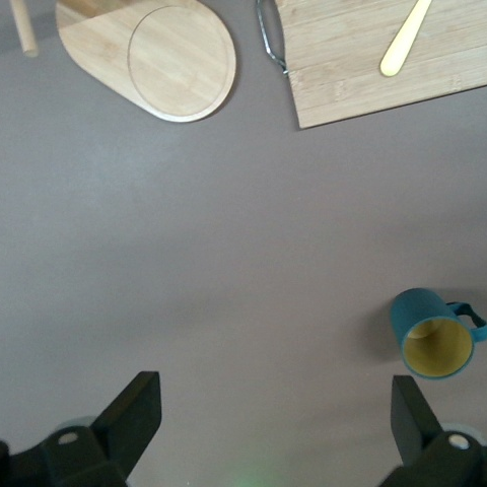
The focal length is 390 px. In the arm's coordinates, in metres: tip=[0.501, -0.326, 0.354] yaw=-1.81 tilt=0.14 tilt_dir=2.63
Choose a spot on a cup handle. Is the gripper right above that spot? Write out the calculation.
Cup handle: at (482, 330)
Where the gripper would land: (304, 233)
Gap right in the image ≈ 0.209 m
Gap up in the image ≈ -0.102 m
Image right, in the arm's axes = (cos(yaw), sin(yaw)) = (cos(-1.81), sin(-1.81)) = (-0.237, -0.972)
Image up, in the arm's axes = (-sin(yaw), cos(yaw)) = (0.972, -0.237)
Move = gap right * image right + gap up * image up = 0.209 * (-0.237, -0.972) + (-0.102) * (0.972, -0.237) = (-0.149, -0.179) m
Target = tip + move = (0.501, -0.326) + (-0.149, -0.179) = (0.352, -0.505) m
Length of the move = sqrt((-0.149)^2 + (-0.179)^2) = 0.233 m
Lined up (within 0.02 m)? 0.233 >= 0.02, so no
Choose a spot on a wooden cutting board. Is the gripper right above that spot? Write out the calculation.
Wooden cutting board: at (473, 43)
Where the gripper would land: (304, 233)
Gap right in the image ≈ 0.194 m
Gap up in the image ≈ 0.220 m
Image right, in the arm's axes = (cos(yaw), sin(yaw)) = (cos(-1.81), sin(-1.81)) = (-0.237, -0.972)
Image up, in the arm's axes = (-sin(yaw), cos(yaw)) = (0.972, -0.237)
Move = gap right * image right + gap up * image up = 0.194 * (-0.237, -0.972) + 0.220 * (0.972, -0.237) = (0.168, -0.241) m
Target = tip + move = (0.501, -0.326) + (0.168, -0.241) = (0.669, -0.567) m
Length of the move = sqrt(0.168^2 + (-0.241)^2) = 0.294 m
Lined up (within 0.02 m)? 0.294 >= 0.02, so no
